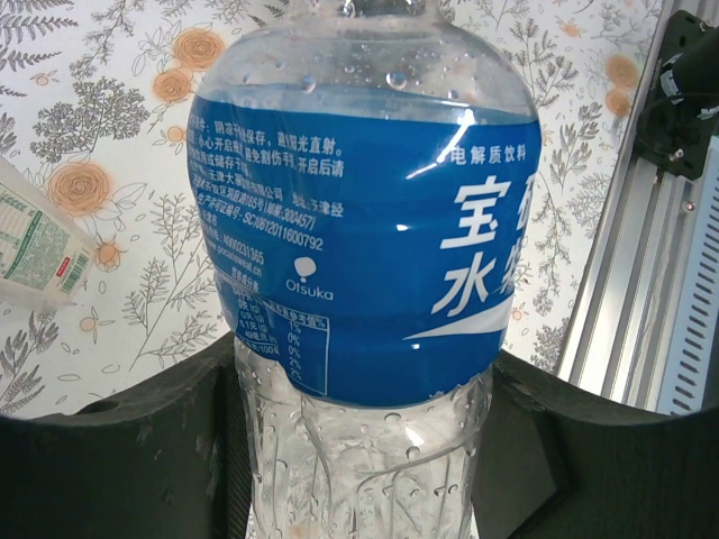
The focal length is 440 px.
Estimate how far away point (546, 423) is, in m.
0.07
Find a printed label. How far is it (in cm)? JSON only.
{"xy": [363, 236], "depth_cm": 6.1}
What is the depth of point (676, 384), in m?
0.36
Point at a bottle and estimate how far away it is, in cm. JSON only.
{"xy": [365, 137], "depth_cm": 5.7}
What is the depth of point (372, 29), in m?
0.07
